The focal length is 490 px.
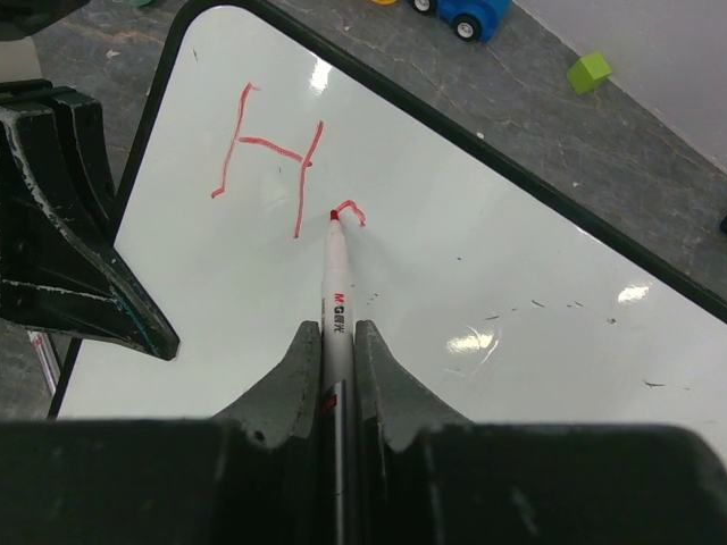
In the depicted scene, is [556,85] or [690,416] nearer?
[690,416]

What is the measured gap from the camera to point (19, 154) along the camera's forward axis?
18.1 cm

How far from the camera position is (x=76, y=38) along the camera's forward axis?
1.311 ft

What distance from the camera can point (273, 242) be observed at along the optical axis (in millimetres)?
199

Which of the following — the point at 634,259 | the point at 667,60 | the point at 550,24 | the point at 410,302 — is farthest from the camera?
the point at 550,24

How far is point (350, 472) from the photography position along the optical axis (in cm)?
9.3

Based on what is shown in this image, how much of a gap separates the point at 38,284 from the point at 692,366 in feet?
0.888

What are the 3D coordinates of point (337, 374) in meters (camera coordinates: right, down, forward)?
(-0.006, 0.024, 0.118)

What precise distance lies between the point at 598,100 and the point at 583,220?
0.380m

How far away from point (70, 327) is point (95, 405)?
0.062 meters

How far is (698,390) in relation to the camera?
0.600 ft

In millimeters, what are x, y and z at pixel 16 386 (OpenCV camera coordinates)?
(-239, 79, 326)

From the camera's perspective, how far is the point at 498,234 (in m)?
0.177

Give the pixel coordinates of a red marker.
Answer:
(336, 284)

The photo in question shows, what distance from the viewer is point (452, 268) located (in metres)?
0.186

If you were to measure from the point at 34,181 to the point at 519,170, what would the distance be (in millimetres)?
183

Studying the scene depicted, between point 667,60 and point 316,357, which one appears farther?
point 667,60

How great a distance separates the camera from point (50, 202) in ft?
0.635
